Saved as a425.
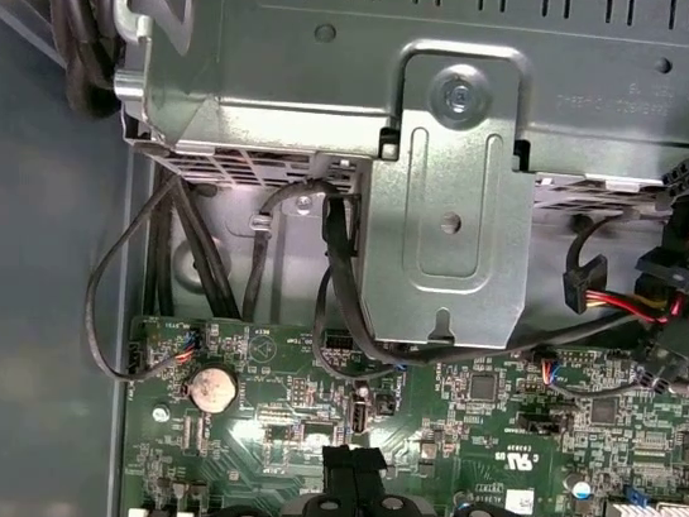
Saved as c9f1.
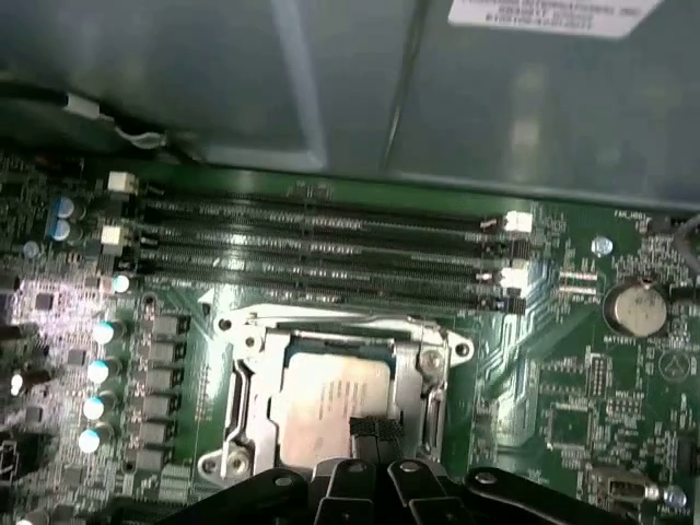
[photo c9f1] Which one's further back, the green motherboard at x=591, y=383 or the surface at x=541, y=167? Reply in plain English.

Of the two, the green motherboard at x=591, y=383 and the surface at x=541, y=167, the farther is the green motherboard at x=591, y=383.

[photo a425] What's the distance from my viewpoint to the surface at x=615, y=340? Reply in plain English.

The image puts the surface at x=615, y=340 at a depth of 24.3 centimeters.

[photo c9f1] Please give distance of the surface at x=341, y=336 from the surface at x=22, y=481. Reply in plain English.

The direct distance between the surface at x=341, y=336 and the surface at x=22, y=481 works out to 14.0 centimeters.

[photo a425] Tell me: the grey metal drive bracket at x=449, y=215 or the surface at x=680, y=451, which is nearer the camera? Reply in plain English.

Of the two, the grey metal drive bracket at x=449, y=215 and the surface at x=680, y=451, the one nearest the camera is the grey metal drive bracket at x=449, y=215.

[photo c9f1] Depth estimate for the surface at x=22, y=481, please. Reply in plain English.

The camera is separated from the surface at x=22, y=481 by 17.0 centimeters.

